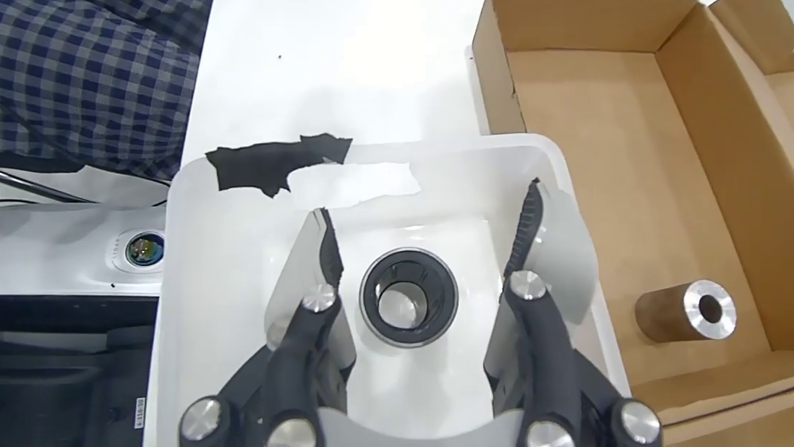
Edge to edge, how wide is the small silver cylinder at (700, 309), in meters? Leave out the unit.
0.036
